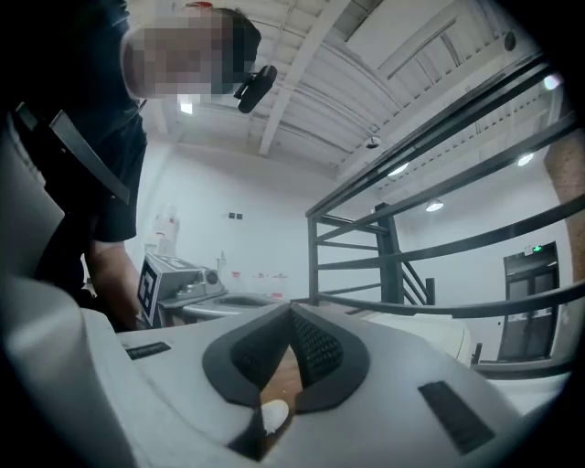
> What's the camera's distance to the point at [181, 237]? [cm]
Looks like 182.4 centimetres.
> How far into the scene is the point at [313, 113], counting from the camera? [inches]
It's 81.7 inches away.
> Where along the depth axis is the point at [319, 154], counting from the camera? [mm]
It's 3003 millimetres away.
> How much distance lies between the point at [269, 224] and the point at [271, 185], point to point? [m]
Around 0.843 metres, point to point.
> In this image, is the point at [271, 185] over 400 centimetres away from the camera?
No.
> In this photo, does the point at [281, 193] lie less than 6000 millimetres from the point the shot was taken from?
Yes.
